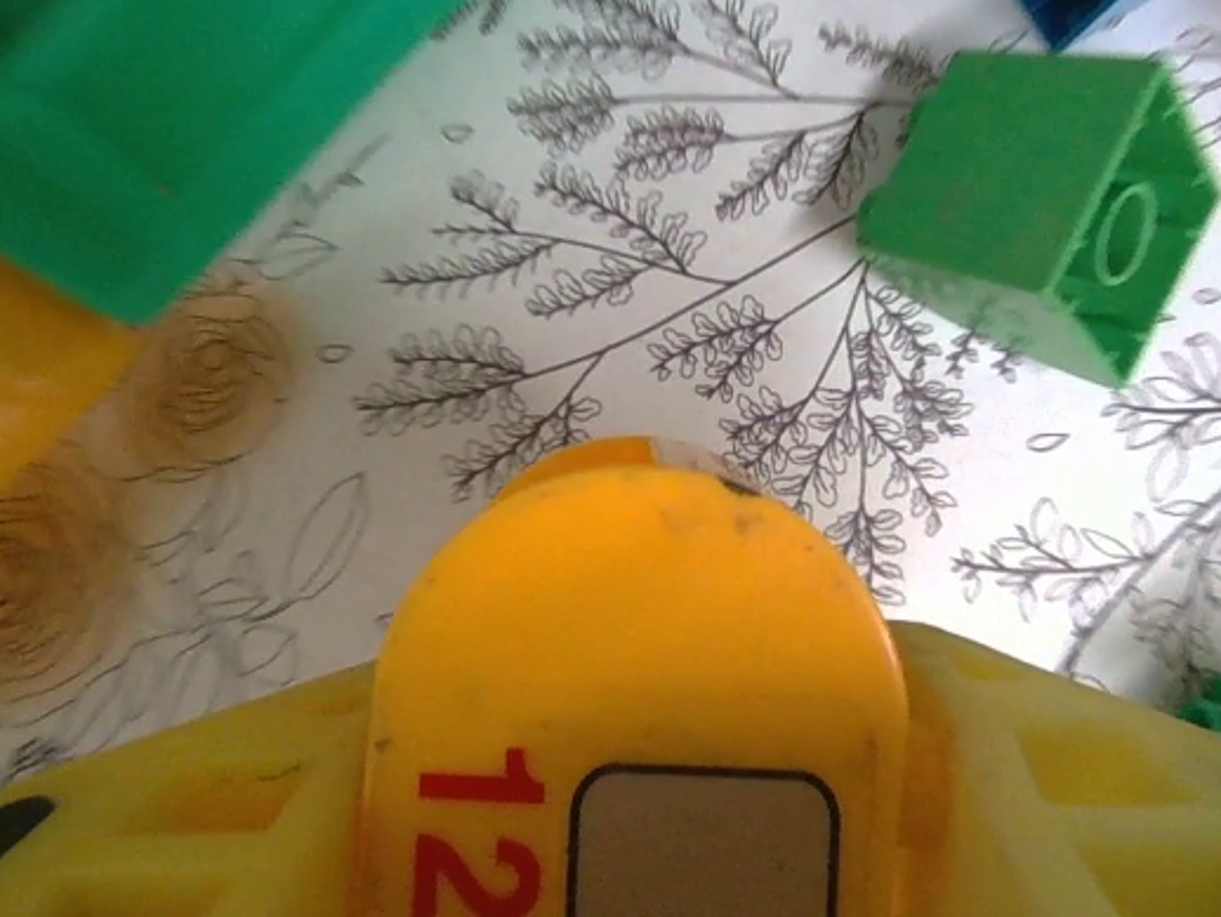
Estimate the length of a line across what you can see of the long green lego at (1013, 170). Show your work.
True span ≈ 4.2 cm
Opposite edges: (913, 120), (1189, 258)
Span in pixels = √((1189 - 913)² + (258 - 120)²) = 309 px
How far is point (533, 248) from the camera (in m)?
0.137
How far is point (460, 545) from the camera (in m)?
0.065
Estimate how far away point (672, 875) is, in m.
0.063
